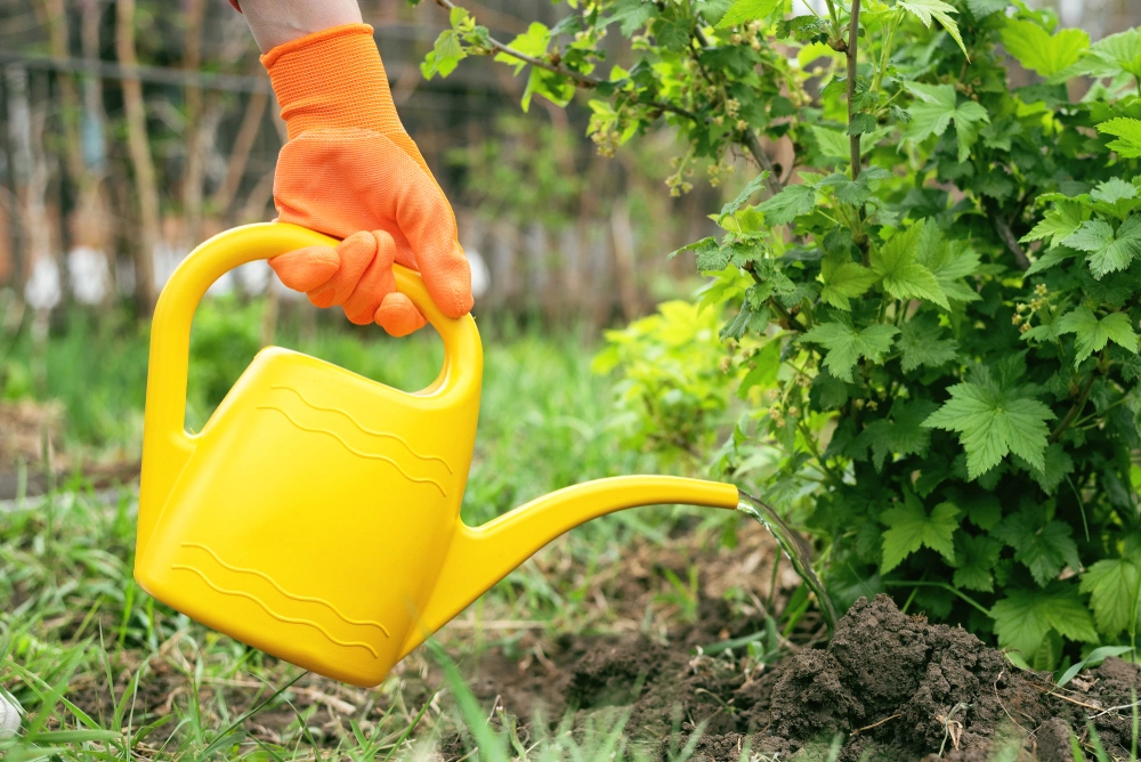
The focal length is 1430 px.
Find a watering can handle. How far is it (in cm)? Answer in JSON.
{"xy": [247, 252], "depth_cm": 86.3}
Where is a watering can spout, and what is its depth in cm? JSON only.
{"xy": [541, 528], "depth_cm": 91.9}
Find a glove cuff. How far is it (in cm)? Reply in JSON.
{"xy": [332, 82], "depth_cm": 91.3}
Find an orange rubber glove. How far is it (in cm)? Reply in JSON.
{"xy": [359, 186], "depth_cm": 90.8}
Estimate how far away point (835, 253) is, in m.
0.957
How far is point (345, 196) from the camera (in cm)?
91.5
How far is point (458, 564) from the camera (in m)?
0.916
